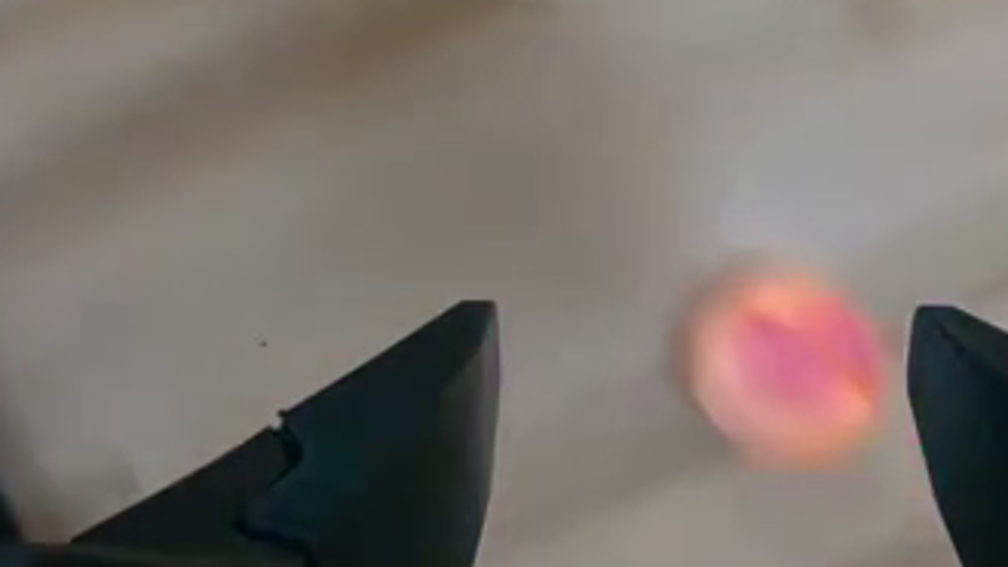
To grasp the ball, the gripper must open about 6.6 cm.
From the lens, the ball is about 30.6 cm away.
